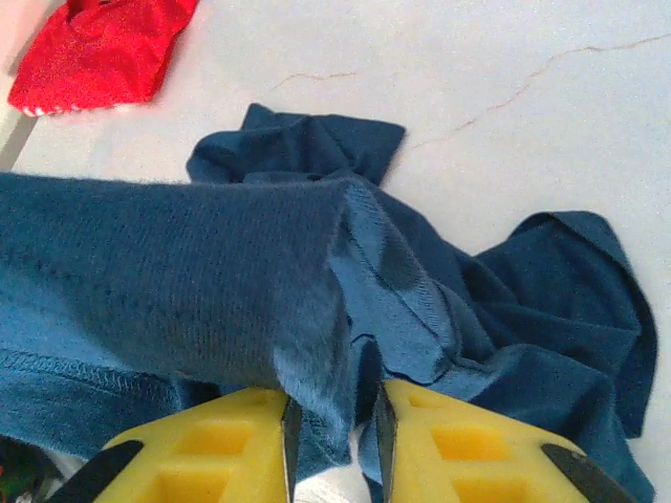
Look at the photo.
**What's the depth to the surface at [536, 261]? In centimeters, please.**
26.5

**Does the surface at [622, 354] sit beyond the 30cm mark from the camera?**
no

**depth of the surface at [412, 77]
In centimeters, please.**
35.2

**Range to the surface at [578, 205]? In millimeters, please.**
274

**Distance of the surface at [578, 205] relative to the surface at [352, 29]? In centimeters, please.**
26.2

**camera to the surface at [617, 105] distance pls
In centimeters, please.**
28.0

